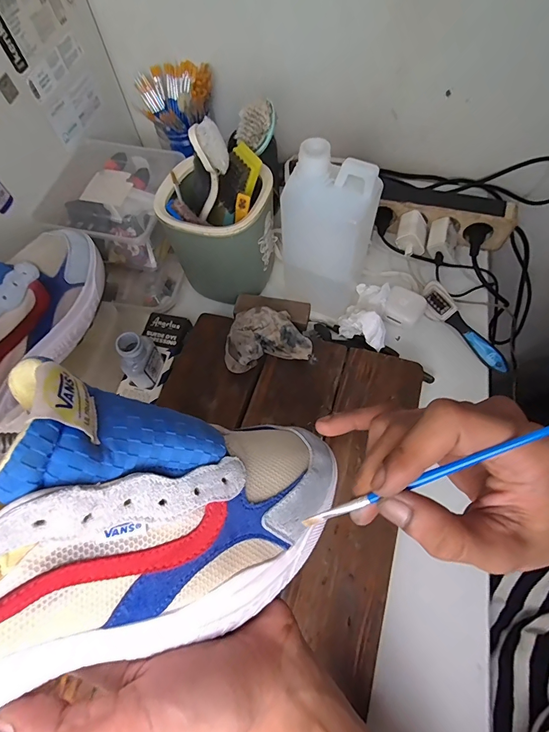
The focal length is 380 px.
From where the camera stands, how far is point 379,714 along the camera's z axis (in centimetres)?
33.5

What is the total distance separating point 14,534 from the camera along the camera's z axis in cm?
13.7

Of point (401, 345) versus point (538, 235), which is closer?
point (401, 345)

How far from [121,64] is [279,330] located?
50.6 cm

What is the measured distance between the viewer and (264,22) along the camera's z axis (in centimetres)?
49.0

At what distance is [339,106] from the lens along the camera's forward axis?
56.0 centimetres

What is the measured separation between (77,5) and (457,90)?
0.512 meters

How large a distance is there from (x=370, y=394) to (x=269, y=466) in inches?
8.88

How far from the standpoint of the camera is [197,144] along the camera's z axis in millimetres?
363

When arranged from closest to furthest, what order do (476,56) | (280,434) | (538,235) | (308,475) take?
(308,475)
(280,434)
(476,56)
(538,235)

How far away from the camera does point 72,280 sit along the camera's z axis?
0.381 m

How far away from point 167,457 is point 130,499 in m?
0.024

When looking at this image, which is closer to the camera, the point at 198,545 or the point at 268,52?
the point at 198,545

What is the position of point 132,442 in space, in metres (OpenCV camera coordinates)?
(-0.062, 0.034, 0.165)

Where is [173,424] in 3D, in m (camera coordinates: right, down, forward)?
(-0.050, 0.029, 0.186)

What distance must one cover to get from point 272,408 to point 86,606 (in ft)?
0.905

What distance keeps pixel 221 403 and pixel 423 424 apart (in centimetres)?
29.0

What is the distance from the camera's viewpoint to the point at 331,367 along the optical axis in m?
0.437

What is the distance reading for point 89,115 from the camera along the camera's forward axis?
0.547 m

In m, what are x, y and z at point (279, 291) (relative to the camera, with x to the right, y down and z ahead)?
(0.007, -0.107, 0.543)

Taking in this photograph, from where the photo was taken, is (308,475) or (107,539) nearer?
(107,539)

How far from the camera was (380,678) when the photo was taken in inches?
13.76

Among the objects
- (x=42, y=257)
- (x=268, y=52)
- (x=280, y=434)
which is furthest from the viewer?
(x=268, y=52)
